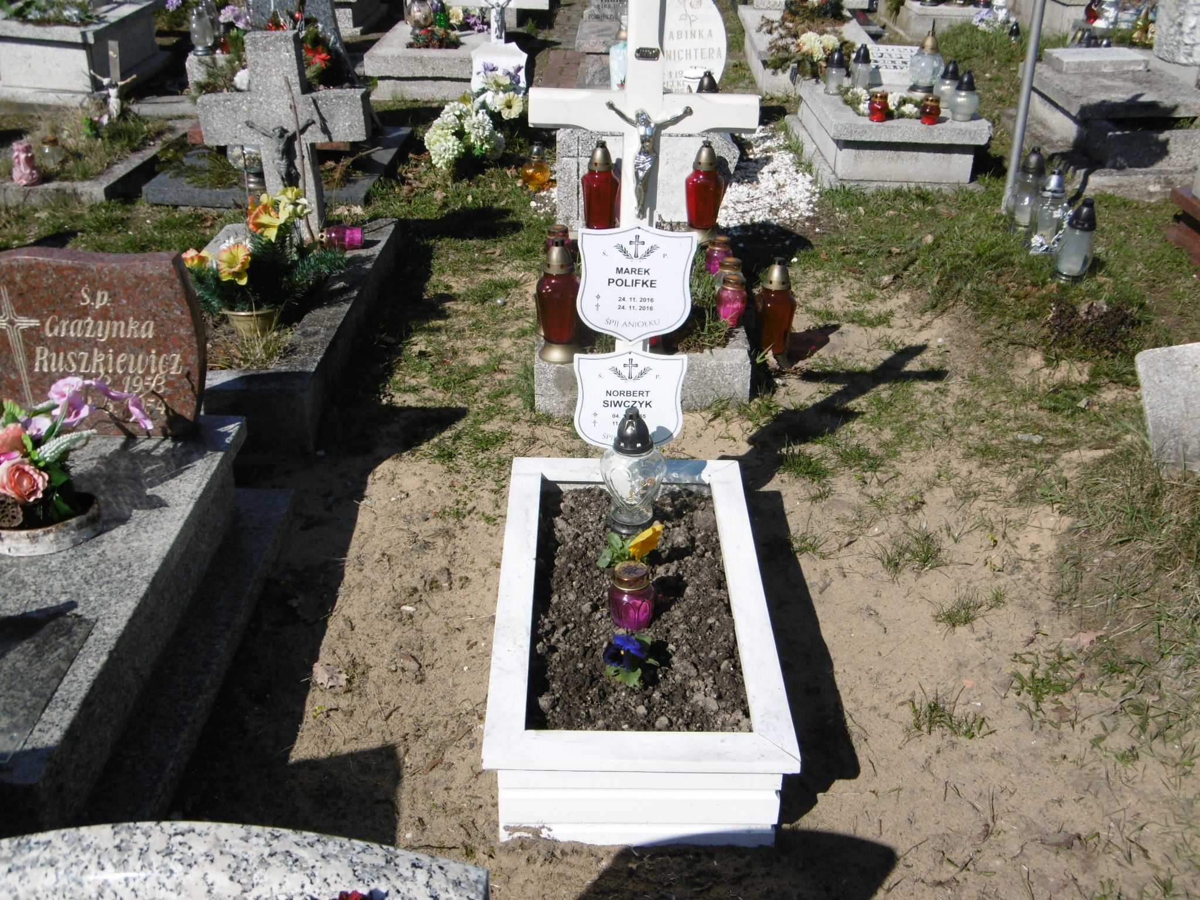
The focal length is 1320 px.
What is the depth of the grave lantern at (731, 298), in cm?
360.8
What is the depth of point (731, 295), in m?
3.57
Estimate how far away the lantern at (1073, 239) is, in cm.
442.2
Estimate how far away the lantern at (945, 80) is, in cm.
556.5
